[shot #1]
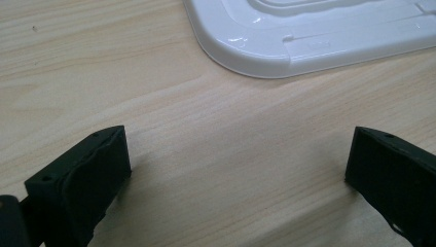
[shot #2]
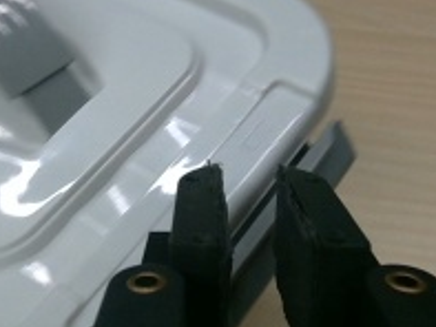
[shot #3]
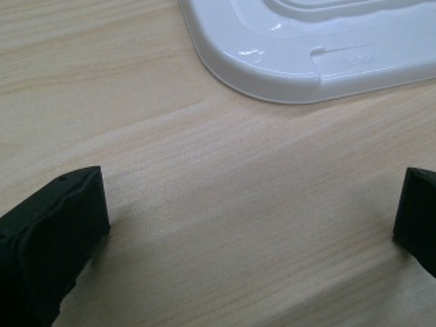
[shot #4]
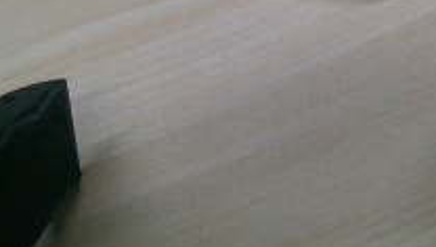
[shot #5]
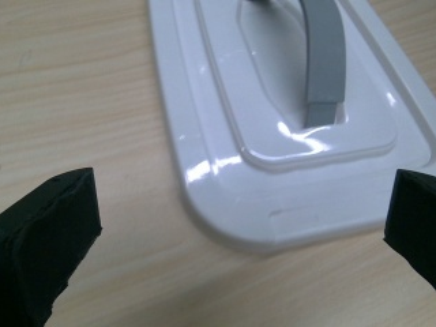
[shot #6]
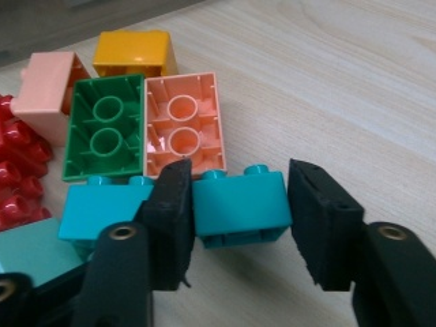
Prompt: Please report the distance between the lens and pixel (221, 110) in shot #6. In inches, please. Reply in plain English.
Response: The camera depth at pixel (221, 110) in shot #6 is 5.9 in.

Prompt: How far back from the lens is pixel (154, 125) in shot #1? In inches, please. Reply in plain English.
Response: Along the camera's viewing axis, pixel (154, 125) in shot #1 is 4.3 in out.

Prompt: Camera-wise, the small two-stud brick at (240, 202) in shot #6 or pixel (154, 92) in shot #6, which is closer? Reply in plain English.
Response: Looking at the small two-stud brick at (240, 202) in shot #6 and pixel (154, 92) in shot #6, the camera sits closer to the small two-stud brick at (240, 202) in shot #6.

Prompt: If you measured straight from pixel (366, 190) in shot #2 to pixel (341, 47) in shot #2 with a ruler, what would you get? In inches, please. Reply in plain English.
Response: The direct distance between pixel (366, 190) in shot #2 and pixel (341, 47) in shot #2 works out to 4.6 in.

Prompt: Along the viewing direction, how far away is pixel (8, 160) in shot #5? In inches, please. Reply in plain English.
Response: Pixel (8, 160) in shot #5 is at a depth of 6.4 in.

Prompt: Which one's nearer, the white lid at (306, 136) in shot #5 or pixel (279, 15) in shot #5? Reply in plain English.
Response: In the comparison between the white lid at (306, 136) in shot #5 and pixel (279, 15) in shot #5, the closer to the camera is the white lid at (306, 136) in shot #5.

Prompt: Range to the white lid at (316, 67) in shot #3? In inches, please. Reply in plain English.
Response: The white lid at (316, 67) in shot #3 appears at a camera distance of 4.4 in.

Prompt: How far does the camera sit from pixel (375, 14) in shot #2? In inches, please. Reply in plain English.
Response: Relative to the camera, pixel (375, 14) in shot #2 sits at a depth of 14.0 in.

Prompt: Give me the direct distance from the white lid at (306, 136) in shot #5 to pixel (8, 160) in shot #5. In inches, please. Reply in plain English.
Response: Taking depth into account, the white lid at (306, 136) in shot #5 and pixel (8, 160) in shot #5 are 6.6 in apart.

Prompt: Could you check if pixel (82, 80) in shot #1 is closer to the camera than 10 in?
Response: yes

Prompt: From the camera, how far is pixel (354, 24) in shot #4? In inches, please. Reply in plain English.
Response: The z-distance from the camera to pixel (354, 24) in shot #4 is 4.3 in.

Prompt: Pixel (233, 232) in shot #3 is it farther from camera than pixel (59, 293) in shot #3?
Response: yes

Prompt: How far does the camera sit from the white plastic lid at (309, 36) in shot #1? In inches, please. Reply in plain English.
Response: The picture puts the white plastic lid at (309, 36) in shot #1 at a depth of 4.7 in.

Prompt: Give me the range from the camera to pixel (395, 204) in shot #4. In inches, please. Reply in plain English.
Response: Pixel (395, 204) in shot #4 has a depth from the camera of 3.7 in.

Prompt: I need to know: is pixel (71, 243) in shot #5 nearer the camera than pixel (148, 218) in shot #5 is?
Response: yes

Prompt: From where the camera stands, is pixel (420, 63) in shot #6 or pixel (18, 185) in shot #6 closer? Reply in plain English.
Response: When pixel (420, 63) in shot #6 and pixel (18, 185) in shot #6 are compared by distance to the camera, the closer is pixel (18, 185) in shot #6.

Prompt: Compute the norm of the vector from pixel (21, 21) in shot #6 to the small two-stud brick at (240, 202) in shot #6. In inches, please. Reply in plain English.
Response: The vector from pixel (21, 21) in shot #6 to the small two-stud brick at (240, 202) in shot #6 has a length of 5.6 in.

